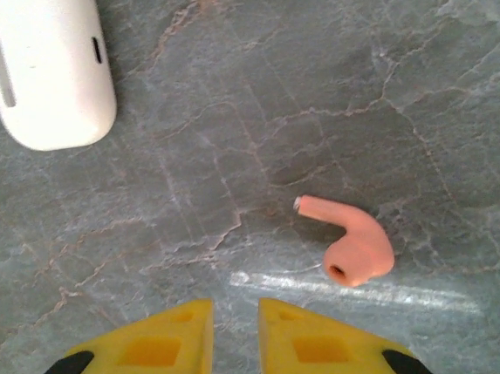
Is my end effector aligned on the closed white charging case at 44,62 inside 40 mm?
no
